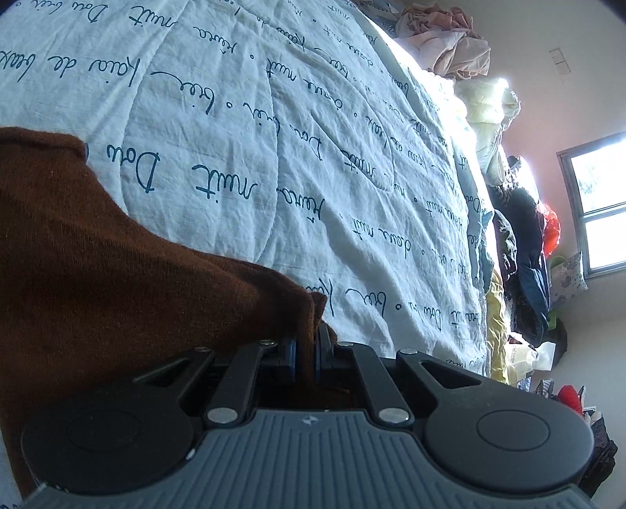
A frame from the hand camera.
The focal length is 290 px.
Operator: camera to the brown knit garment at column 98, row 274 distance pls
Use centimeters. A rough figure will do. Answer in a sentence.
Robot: The brown knit garment at column 98, row 274 has a depth from the camera of 10cm.
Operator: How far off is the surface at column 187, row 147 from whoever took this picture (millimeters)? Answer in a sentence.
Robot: In this image, the depth of the surface at column 187, row 147 is roughly 159mm.
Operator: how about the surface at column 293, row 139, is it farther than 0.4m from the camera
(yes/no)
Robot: no
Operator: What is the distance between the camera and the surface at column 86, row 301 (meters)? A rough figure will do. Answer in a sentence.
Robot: In camera coordinates, the surface at column 86, row 301 has a depth of 0.09m.
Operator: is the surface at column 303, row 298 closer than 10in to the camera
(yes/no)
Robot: yes
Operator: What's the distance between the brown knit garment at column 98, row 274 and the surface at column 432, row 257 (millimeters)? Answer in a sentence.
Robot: The surface at column 432, row 257 lies at a distance from the brown knit garment at column 98, row 274 of about 308mm.
